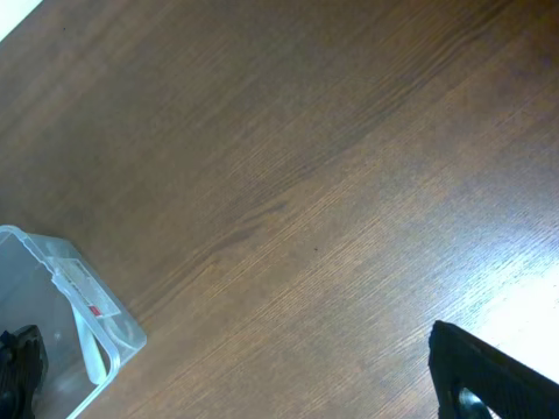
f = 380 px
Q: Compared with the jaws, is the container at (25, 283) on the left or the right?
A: Left
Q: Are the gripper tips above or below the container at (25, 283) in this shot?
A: Below
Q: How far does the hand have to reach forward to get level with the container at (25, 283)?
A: Roughly 30.8 cm
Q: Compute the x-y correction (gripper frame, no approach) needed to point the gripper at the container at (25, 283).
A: Left 25.1 cm / down 20.5 cm
